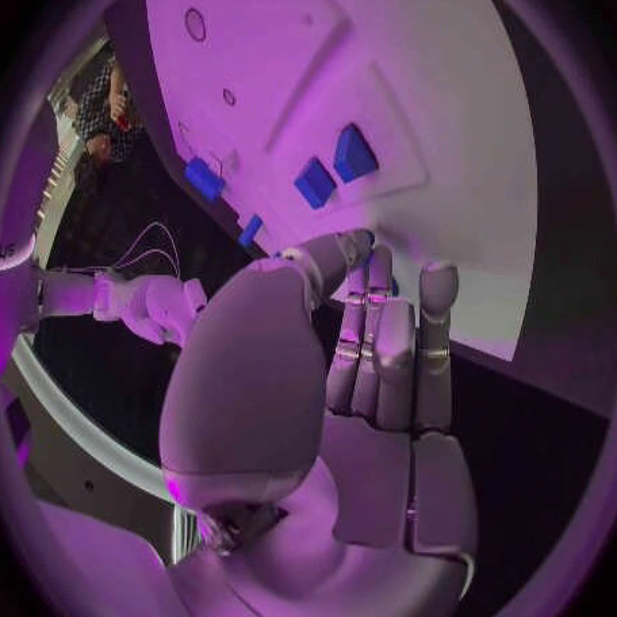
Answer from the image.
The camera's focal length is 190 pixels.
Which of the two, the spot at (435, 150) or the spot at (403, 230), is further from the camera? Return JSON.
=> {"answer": "spot at (403, 230)"}
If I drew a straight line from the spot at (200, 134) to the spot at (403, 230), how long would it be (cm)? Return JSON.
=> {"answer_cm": 20.5}
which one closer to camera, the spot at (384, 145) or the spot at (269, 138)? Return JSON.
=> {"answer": "spot at (384, 145)"}
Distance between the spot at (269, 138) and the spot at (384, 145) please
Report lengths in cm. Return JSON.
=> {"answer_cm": 8.5}
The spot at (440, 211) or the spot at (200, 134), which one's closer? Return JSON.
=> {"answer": "spot at (440, 211)"}
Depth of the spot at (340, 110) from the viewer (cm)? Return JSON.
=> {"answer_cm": 6.9}
